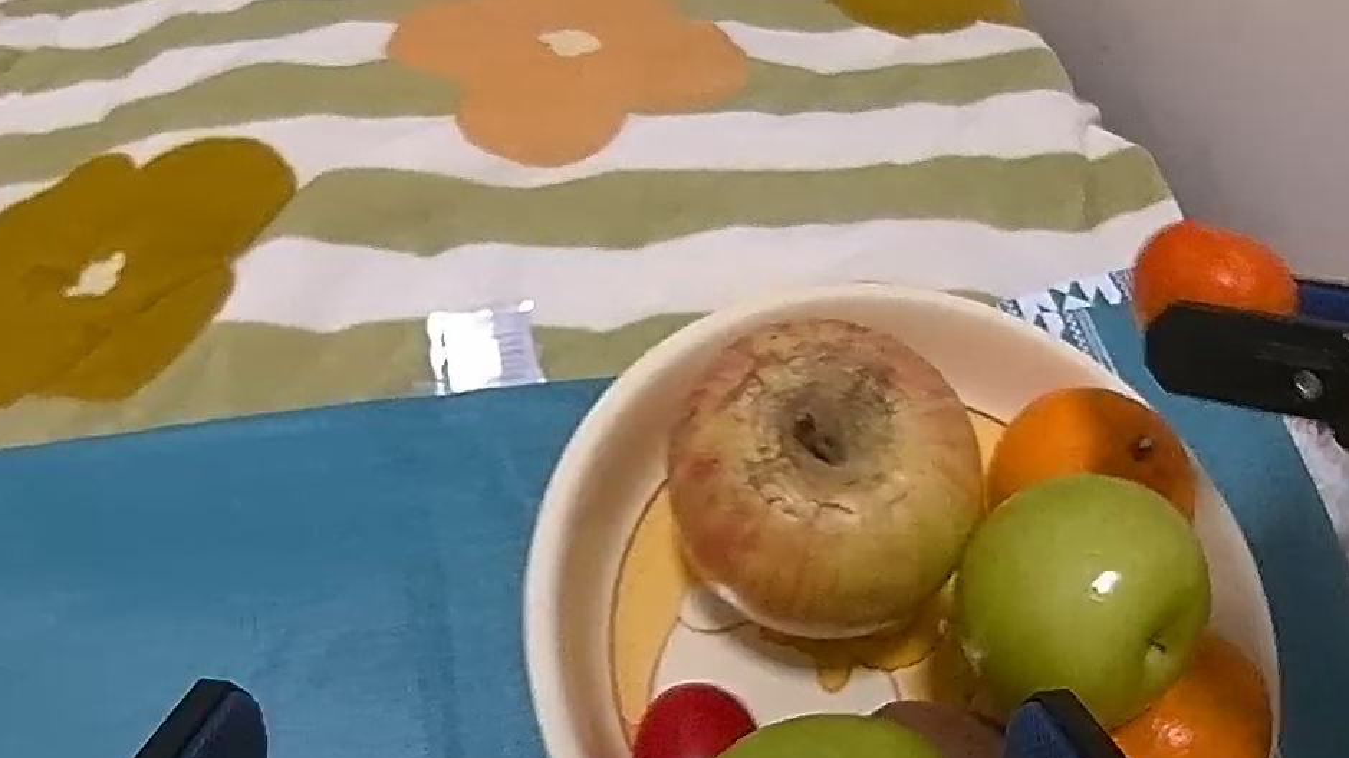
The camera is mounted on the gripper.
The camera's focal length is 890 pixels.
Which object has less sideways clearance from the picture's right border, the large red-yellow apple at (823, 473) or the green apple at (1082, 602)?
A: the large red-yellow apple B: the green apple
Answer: B: the green apple
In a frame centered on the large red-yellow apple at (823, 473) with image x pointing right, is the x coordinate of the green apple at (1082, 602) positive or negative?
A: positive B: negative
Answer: A: positive
